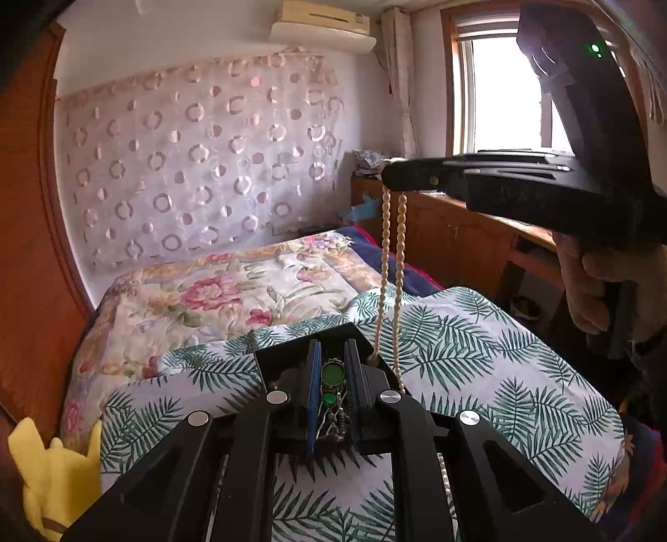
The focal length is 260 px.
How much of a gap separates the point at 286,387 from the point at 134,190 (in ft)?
6.653

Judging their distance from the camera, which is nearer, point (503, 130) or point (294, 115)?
point (503, 130)

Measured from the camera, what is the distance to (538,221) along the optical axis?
69 mm

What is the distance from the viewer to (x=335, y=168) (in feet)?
6.739

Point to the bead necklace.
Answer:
(399, 267)

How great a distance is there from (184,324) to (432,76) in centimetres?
234.4

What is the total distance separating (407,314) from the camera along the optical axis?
1.367 feet

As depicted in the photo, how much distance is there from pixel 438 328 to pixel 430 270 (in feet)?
4.545

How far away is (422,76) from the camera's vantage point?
1.519m

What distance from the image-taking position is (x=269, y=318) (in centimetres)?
84.6

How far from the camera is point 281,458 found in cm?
21.6

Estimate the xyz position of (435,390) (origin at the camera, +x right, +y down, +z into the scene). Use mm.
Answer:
(129, 135, 288)

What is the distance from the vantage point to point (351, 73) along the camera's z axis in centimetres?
167.3

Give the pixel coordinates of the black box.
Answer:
(284, 363)

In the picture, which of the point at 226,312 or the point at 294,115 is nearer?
the point at 226,312

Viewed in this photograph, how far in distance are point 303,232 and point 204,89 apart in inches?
58.16

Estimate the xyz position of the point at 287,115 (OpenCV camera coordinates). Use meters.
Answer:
(-0.351, -1.299, 1.650)

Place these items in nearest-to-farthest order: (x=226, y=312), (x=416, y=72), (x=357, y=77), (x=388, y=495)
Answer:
(x=388, y=495) < (x=226, y=312) < (x=416, y=72) < (x=357, y=77)

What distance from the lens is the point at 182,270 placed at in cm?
112.8

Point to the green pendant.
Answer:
(332, 371)
